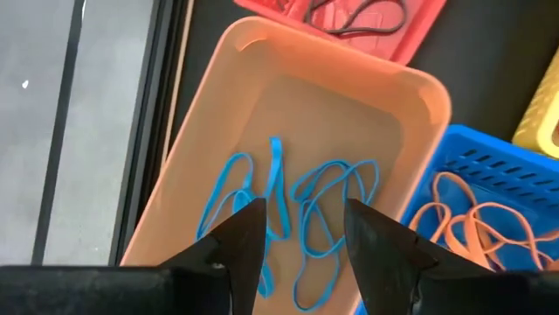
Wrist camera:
What lateral and vertical jog brings the TCP onto the line toward the tan-orange basket at pixel <367, 115>?
Right 49mm, then up 17mm.
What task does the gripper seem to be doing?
It seems to be sorting stretchy-looking bands or cords into bins by colour.
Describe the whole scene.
A black two-fingered gripper is over a light orange bin that holds blue bands or cords. A blue basket with orange bands is to the right, and a red container with a dark cord is at the top. Part of a yellow container shows at the right edge, and a grey panel with a dark stripe is on the left.
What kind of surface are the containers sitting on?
A dark, nearly black surface
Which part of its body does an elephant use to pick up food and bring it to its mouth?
An elephant uses its trunk.
